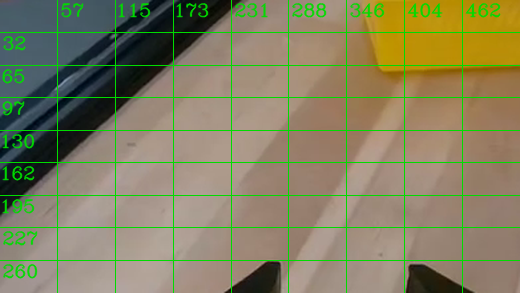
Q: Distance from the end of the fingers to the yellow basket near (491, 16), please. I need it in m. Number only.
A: 0.206
